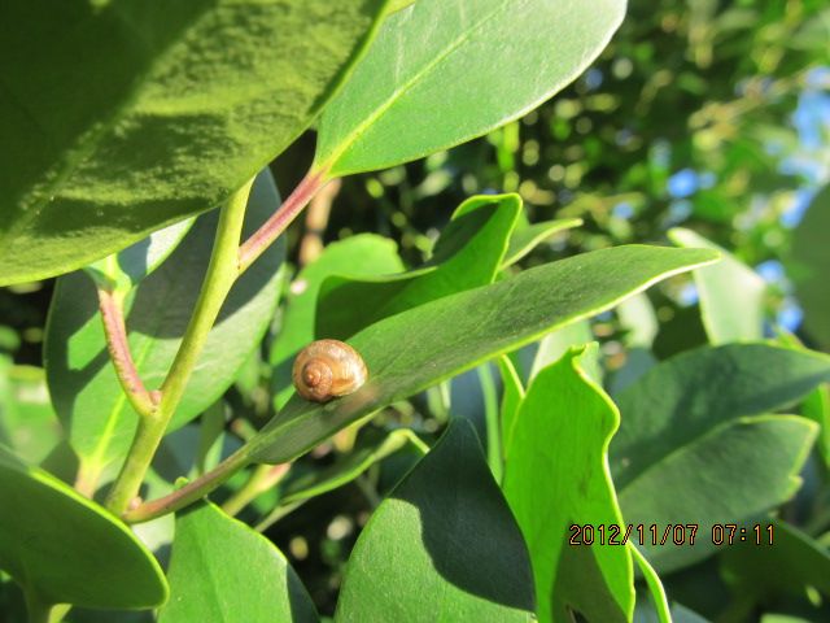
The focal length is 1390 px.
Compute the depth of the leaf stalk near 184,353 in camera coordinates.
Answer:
23.9 cm
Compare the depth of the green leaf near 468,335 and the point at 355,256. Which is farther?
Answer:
the point at 355,256
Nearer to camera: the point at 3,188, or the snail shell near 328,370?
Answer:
the point at 3,188
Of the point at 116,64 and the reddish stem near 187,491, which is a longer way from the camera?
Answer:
the reddish stem near 187,491
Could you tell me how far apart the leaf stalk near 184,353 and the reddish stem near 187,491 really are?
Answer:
2.5 cm
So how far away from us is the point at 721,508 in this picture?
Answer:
30.9 cm
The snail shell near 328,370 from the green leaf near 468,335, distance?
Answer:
2.9 cm
